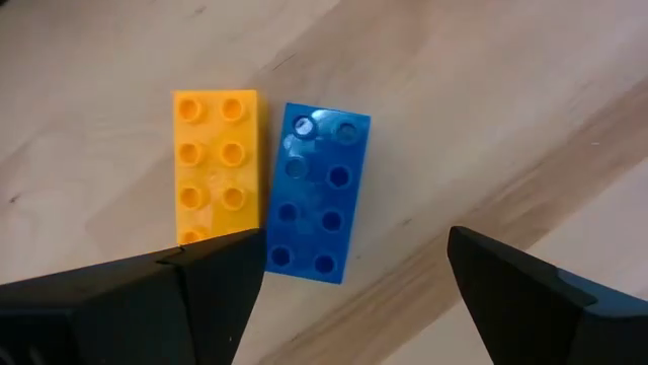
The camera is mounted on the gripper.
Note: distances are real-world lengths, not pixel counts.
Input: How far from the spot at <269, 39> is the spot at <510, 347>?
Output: 15 cm.
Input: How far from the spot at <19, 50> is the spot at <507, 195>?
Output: 24 cm.
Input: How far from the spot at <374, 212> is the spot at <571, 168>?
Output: 9 cm.
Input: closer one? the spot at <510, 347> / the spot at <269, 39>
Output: The spot at <510, 347>.
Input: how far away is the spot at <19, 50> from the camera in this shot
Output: 16 cm.
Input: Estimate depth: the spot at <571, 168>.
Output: 15 cm.
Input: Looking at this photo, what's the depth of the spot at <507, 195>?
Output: 15 cm.
